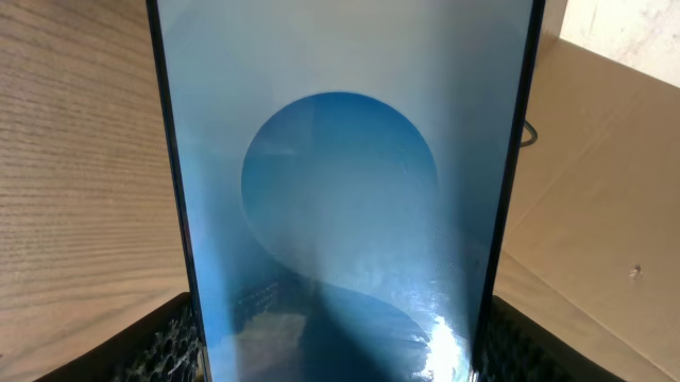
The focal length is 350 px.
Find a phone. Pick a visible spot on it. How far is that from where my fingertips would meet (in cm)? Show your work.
Where the fingertips would meet: pixel (338, 313), depth ≈ 9.5 cm
Phone: pixel (345, 102), depth ≈ 7.0 cm
Ahead = object depth - fingertip depth = 7.0 - 9.5 = -2.5 cm
Right of the fingertips ≈ 0.2 cm
Down from the fingertips ≈ -5.2 cm
Total distance = √(ahead² + right² + down²) = √((-2.5)² + 0.2² + (-5.2)²) = 5.8 cm
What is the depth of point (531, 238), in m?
0.679
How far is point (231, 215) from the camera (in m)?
0.077
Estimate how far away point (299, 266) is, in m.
0.081
